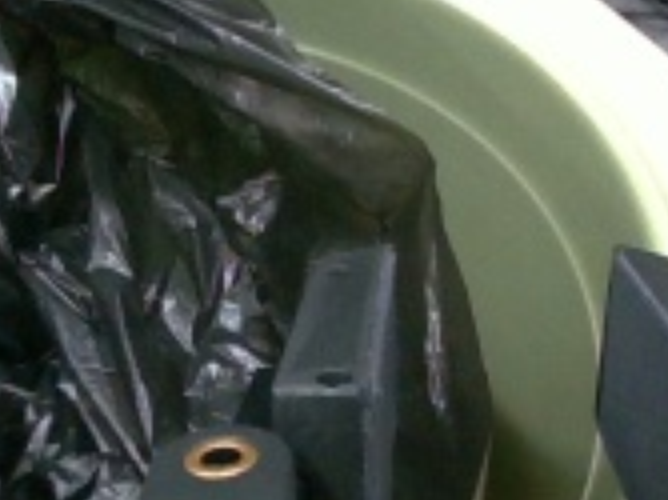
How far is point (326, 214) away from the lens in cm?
16.2

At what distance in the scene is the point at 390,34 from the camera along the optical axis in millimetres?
234

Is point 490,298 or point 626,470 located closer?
point 626,470

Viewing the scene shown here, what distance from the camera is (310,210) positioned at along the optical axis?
163 millimetres

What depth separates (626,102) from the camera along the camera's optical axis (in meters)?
0.510

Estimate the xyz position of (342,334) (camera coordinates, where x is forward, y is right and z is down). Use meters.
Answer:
(0.082, 0.001, 0.008)

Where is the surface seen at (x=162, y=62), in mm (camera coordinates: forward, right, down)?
(168, -32, -35)

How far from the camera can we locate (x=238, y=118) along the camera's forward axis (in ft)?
0.545

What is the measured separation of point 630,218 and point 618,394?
87 mm

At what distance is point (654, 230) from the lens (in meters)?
0.172

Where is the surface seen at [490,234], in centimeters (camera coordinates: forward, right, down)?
(23.2, 4.2, -0.4)

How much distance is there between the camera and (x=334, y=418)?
0.071 m

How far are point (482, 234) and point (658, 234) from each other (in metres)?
0.068

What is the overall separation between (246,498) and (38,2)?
0.430 feet

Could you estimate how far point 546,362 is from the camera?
210mm

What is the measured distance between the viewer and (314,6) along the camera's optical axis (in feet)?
0.781

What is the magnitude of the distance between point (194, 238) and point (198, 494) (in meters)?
0.106

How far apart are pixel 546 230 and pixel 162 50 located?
100 millimetres

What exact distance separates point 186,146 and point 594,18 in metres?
0.463
